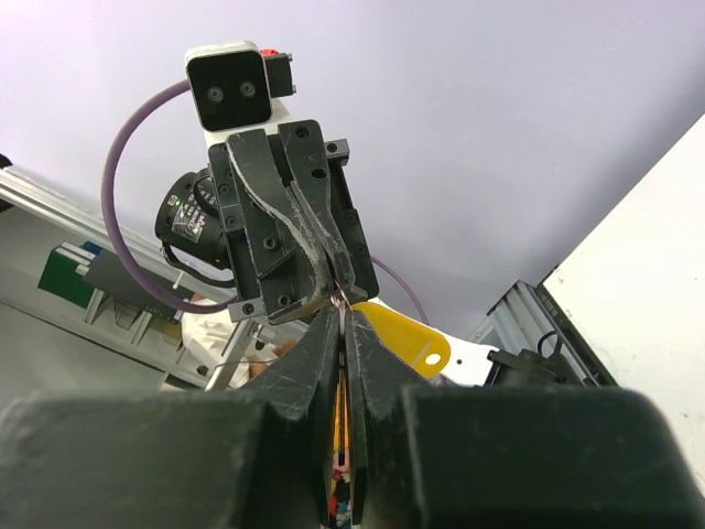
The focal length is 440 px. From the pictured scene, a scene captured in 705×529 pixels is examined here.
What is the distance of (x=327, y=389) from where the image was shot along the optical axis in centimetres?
8.0

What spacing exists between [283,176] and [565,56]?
58.4cm

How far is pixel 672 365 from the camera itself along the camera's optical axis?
0.480m

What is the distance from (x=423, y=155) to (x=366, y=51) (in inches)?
6.90

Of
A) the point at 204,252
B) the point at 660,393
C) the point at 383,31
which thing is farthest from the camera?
the point at 383,31

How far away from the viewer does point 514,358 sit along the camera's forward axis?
496 mm

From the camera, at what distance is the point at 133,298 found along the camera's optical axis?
90.1 centimetres

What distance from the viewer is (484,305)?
818mm

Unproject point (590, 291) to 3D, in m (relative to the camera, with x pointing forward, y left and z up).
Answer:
(0.635, -0.355, -0.042)

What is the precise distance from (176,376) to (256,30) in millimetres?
2982

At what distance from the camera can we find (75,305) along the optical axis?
2.892 metres

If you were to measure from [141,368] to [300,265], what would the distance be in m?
3.301

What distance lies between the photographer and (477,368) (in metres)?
0.514

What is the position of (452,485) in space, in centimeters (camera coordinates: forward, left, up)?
(2.9, -0.7, -1.5)

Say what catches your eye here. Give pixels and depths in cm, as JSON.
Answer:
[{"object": "yellow tag", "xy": [403, 336], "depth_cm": 14.8}]

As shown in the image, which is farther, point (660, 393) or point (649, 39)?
point (649, 39)

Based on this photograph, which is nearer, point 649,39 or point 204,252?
point 204,252

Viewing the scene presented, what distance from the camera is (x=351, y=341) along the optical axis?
109 millimetres
